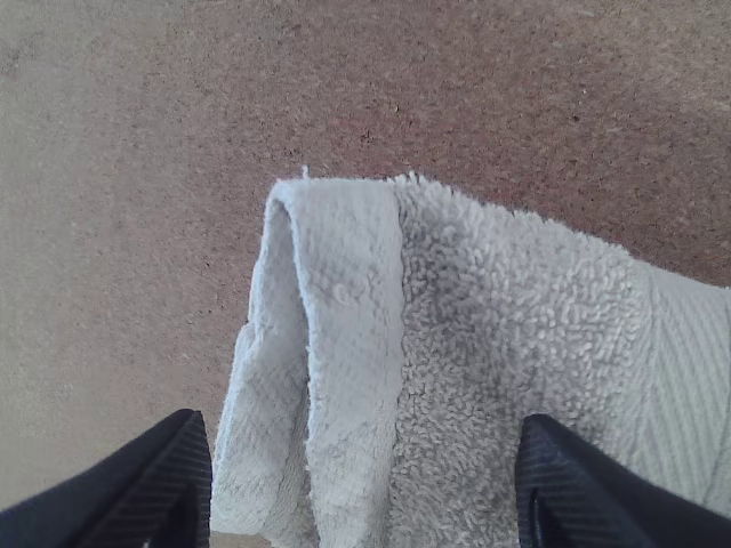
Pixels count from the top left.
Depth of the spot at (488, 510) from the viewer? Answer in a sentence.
It's 11.3 centimetres away.
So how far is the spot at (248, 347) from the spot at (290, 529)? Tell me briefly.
Just about 4.3 centimetres.
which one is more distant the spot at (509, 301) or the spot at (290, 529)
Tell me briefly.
The spot at (290, 529), I'd say.
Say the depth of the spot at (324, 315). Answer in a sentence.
The spot at (324, 315) sits about 10.2 centimetres away.
